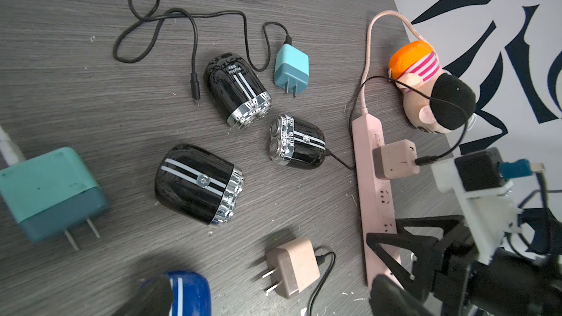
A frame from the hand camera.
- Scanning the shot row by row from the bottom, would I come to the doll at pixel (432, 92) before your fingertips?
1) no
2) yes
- 1
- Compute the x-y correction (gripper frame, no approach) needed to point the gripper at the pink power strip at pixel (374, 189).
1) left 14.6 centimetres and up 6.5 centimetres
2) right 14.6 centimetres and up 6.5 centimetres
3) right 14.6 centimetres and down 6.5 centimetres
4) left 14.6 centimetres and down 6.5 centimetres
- 3
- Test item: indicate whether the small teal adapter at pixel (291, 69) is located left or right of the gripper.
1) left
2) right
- 2
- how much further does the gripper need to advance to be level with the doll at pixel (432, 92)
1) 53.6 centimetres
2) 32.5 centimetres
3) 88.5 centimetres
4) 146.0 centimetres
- 2
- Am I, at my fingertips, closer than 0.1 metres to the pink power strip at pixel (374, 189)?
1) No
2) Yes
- 1
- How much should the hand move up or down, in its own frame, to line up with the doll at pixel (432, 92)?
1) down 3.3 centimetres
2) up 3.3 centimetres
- 2
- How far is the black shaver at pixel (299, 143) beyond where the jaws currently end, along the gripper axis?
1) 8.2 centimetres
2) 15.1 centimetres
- 2
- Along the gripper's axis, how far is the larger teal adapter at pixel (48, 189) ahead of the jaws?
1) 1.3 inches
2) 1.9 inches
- 2
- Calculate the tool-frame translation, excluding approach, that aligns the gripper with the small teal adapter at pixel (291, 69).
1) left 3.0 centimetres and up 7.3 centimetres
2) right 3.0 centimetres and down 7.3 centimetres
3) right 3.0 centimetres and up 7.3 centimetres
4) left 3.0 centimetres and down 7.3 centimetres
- 3
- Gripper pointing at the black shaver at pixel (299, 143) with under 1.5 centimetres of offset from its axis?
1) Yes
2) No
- 2
